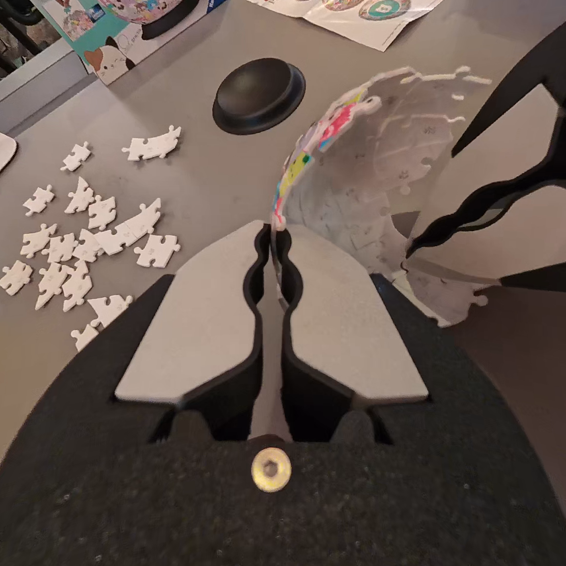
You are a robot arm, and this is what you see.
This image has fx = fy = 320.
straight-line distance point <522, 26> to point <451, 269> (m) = 0.231
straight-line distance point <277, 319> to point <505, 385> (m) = 0.122
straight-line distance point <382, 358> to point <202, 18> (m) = 0.461
